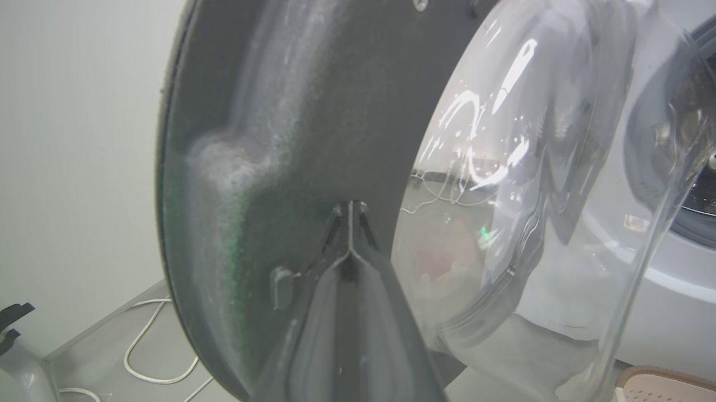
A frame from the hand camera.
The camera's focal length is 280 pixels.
From the camera's point of view, is point (652, 337) more than 80cm away? Yes or no?
No
What's the depth of point (638, 315) in this frame? [cm] A rough figure will do.
About 44cm
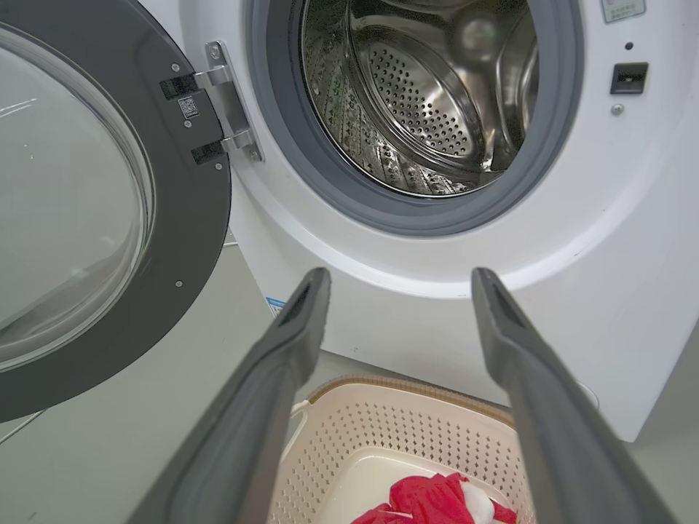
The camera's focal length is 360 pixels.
From the camera's point of view, is the door seen at (182, 189) more than 19cm away? Yes or no?
Yes
What's the depth of the steel drum seen at (432, 88) in this frame? [cm] A rough figure will do.
About 67cm
